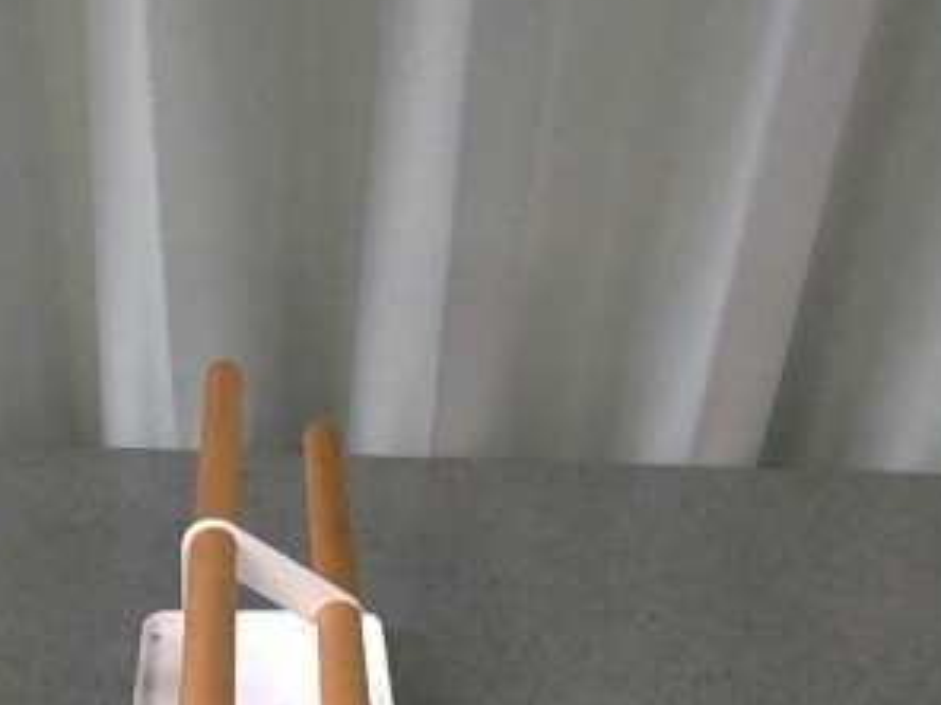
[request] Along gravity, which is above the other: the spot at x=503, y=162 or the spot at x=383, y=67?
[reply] spot at x=383, y=67
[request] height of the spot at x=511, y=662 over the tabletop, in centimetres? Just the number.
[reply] 0.0
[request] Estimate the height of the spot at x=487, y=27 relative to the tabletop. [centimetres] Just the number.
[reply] 24.2
